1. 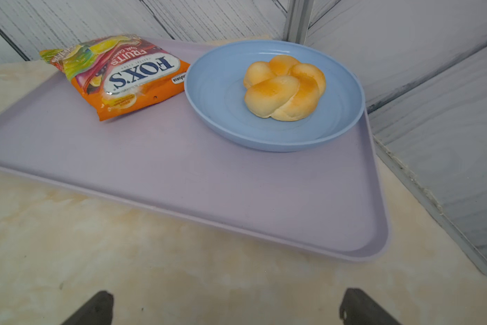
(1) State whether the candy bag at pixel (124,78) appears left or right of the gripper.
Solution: Left.
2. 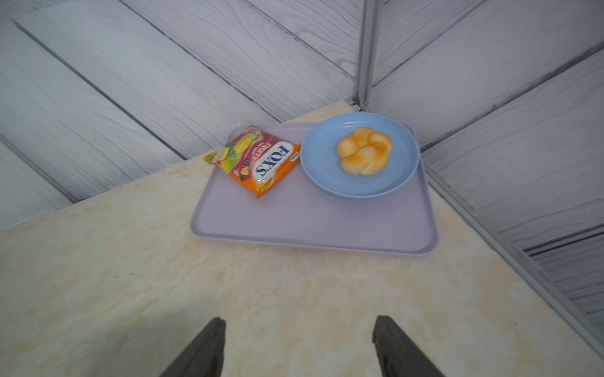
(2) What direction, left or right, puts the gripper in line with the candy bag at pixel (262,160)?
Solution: Left.
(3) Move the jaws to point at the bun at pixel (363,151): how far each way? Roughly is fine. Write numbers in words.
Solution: Ten centimetres to the right, zero centimetres up.
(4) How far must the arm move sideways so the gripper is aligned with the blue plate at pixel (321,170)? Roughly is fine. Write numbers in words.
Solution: Four centimetres to the right.
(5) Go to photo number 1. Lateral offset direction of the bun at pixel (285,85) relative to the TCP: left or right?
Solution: Right.
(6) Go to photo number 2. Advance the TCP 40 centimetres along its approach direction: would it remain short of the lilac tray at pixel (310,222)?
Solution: No.
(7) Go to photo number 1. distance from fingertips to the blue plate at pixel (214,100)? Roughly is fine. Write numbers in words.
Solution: Twenty centimetres.
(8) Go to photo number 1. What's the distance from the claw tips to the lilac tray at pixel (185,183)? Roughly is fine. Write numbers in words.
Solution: Eleven centimetres.
